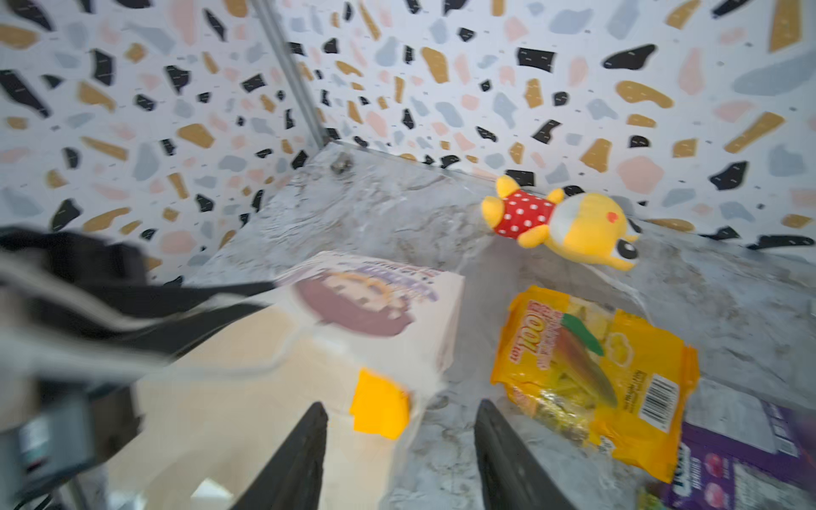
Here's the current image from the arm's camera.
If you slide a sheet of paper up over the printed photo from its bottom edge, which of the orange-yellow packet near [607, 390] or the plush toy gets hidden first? the orange-yellow packet
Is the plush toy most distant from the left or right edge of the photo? left
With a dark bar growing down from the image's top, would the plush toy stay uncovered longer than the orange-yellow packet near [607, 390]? no
